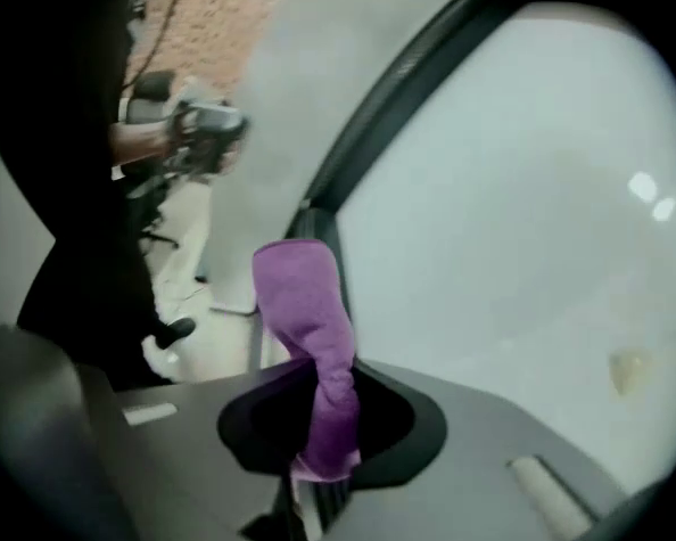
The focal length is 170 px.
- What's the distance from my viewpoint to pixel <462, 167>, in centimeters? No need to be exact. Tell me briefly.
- In camera coordinates, pixel <462, 167> has a depth of 16 centimeters.
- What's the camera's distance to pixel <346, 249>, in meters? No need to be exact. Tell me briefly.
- Pixel <346, 249> appears at a camera distance of 0.36 meters.
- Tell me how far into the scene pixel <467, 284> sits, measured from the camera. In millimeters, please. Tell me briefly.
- In camera coordinates, pixel <467, 284> has a depth of 144 millimeters.
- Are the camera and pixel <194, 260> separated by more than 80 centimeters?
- Yes.
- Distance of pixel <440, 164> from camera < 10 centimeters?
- No.
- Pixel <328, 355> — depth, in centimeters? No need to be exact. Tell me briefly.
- From the lens, pixel <328, 355> is about 9 centimeters away.
